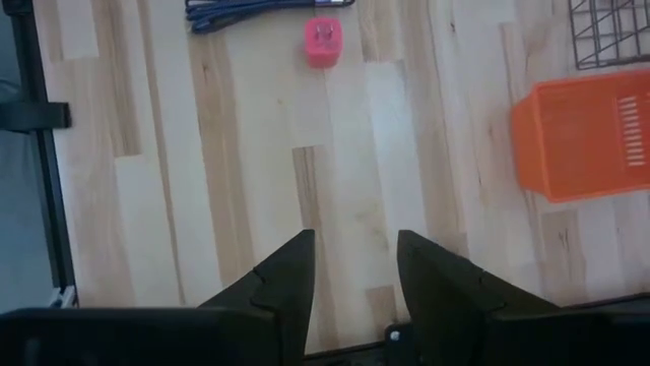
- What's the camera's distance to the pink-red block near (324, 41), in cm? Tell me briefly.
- Its depth is about 30.4 cm.
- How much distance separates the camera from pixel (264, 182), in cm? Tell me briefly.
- It's roughly 34.1 cm from the lens.
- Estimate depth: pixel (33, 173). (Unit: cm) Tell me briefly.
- It's about 32.6 cm away.
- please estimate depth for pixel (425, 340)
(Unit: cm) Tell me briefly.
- It's about 8.4 cm away.
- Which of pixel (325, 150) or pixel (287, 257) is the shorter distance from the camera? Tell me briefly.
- That's pixel (287, 257).
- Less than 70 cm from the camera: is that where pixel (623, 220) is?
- Yes
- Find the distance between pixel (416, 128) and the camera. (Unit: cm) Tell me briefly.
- Maybe 35.2 cm.
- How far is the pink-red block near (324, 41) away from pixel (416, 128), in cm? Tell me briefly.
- Somewhere around 13.2 cm.
